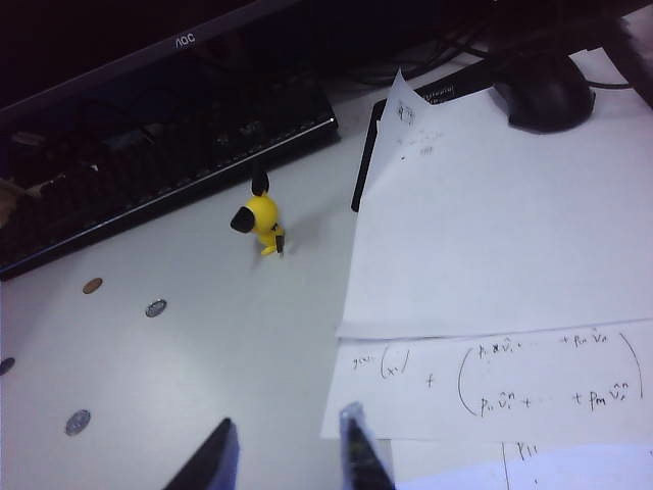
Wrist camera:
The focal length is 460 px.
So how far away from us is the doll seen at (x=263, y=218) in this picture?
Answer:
37.5 cm
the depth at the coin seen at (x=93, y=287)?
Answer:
46.0 cm
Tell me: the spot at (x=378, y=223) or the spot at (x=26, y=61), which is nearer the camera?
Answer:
the spot at (x=378, y=223)
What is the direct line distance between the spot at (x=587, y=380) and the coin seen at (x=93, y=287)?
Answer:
43.0 cm
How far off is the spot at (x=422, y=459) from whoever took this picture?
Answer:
22.6 cm
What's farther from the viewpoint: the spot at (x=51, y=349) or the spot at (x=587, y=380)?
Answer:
the spot at (x=51, y=349)
